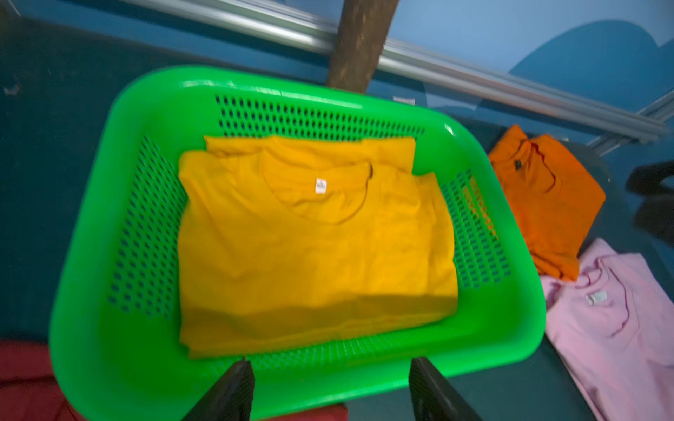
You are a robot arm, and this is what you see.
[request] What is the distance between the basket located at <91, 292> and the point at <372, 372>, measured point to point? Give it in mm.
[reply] 175mm
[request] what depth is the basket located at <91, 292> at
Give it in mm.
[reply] 130mm
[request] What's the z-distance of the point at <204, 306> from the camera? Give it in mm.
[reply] 199mm
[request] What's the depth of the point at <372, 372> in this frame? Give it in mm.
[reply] 162mm
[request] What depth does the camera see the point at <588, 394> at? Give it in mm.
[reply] 301mm
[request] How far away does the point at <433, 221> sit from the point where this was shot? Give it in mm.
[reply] 295mm
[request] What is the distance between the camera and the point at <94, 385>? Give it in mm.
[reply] 119mm
